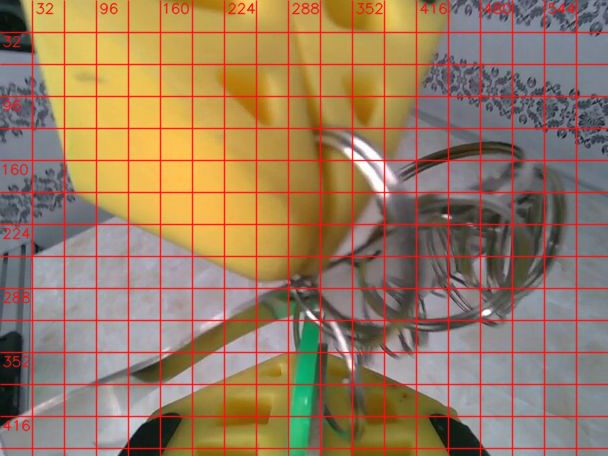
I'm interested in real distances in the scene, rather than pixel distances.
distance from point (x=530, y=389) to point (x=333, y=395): 35 centimeters
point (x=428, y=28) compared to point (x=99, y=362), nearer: point (x=428, y=28)
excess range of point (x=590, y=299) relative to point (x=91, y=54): 34 centimeters
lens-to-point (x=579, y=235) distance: 44 centimeters
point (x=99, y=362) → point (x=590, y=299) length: 55 centimeters
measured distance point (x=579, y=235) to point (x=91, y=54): 53 centimeters
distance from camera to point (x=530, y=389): 33 centimeters
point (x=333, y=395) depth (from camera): 7 centimeters
